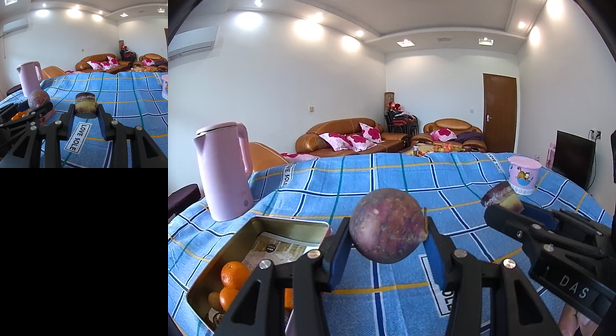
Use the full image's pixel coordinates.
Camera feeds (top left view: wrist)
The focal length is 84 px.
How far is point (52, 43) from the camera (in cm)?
212.7
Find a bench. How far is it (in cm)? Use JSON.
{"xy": [132, 99], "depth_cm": 27.1}
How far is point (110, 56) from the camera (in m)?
3.20
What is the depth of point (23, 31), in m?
1.50
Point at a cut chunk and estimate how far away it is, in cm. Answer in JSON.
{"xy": [85, 106], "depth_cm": 10.3}
